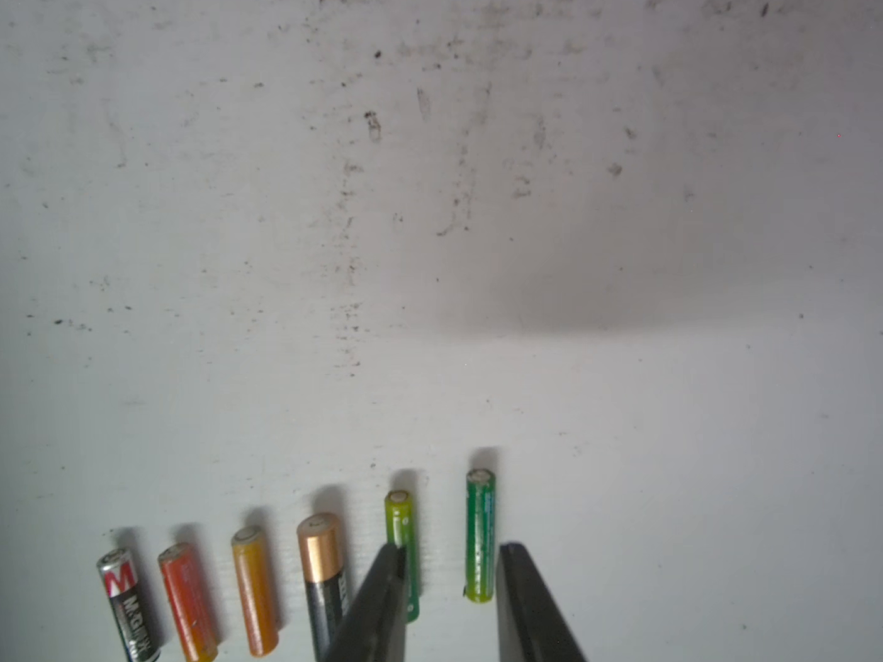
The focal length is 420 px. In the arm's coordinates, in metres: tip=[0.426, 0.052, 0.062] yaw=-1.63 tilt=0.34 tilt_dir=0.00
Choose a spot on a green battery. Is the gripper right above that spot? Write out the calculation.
Green battery: at (481, 479)
Spot straight below the gripper: (445, 458)
Gap right in the picture ≈ 0.012 m
Gap up in the picture ≈ -0.003 m
Picture right, in the arm's axes = (cos(yaw), sin(yaw)) = (cos(-1.63), sin(-1.63)) = (-0.059, -0.998)
Picture up, in the arm's axes = (-sin(yaw), cos(yaw)) = (0.998, -0.059)
Move = gap right · picture right + gap up · picture up = 0.012 · (-0.059, -0.998) + (-0.003) · (0.998, -0.059) = (-0.004, -0.012) m
Goal = tip + move = (0.426, 0.052) + (-0.004, -0.012) = (0.422, 0.040) m
Distance to move = √((-0.004)² + (-0.012)²) = 0.013 m
Lined up (within 0.02 m)? 0.013 < 0.02, so yes
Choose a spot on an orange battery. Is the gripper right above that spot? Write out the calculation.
Orange battery: at (179, 560)
Spot straight below the gripper: (445, 458)
Gap right in the picture ≈ -0.096 m
Gap up in the picture ≈ -0.034 m
Picture right, in the arm's axes = (cos(yaw), sin(yaw)) = (cos(-1.63), sin(-1.63)) = (-0.059, -0.998)
Picture up, in the arm's axes = (-sin(yaw), cos(yaw)) = (0.998, -0.059)
Move = gap right · picture right + gap up · picture up = -0.096 · (-0.059, -0.998) + (-0.034) · (0.998, -0.059) = (-0.028, 0.098) m
Goal = tip + move = (0.426, 0.052) + (-0.028, 0.098) = (0.398, 0.150) m
Distance to move = √((-0.028)² + 0.098²) = 0.102 m
Lined up (within 0.02 m)? 0.102 ≥ 0.02, so no
